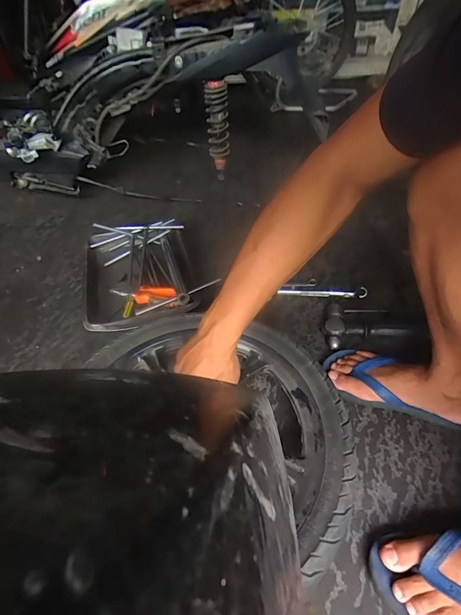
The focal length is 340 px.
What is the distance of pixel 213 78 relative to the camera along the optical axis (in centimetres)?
84.6

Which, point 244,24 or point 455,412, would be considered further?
point 244,24

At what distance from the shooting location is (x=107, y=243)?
875 millimetres

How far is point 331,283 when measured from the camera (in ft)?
2.59

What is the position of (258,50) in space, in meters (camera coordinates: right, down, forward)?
(0.066, -0.612, 0.798)

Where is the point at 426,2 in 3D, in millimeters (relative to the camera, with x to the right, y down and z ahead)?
(473, -735, 809)

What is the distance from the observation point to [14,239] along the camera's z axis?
3.201 feet

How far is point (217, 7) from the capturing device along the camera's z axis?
2.586ft

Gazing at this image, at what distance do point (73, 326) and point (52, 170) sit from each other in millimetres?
561

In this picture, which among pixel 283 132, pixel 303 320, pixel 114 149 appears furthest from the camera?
pixel 283 132

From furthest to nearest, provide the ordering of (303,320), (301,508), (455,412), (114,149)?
1. (114,149)
2. (303,320)
3. (455,412)
4. (301,508)

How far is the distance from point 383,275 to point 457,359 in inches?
14.49

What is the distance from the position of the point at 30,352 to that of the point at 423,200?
0.72m

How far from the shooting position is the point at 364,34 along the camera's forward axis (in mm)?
1545

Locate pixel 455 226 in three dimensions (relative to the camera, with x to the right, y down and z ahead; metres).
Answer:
(0.213, -0.077, 0.317)

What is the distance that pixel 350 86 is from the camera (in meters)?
1.60

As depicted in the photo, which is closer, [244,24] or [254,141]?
[244,24]

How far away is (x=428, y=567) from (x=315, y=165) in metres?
0.48

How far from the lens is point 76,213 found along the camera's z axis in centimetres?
103.9

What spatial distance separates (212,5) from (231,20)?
0.06 metres

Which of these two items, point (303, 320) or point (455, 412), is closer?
point (455, 412)

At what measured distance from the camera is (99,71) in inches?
33.57

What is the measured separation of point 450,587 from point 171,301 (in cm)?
59.7
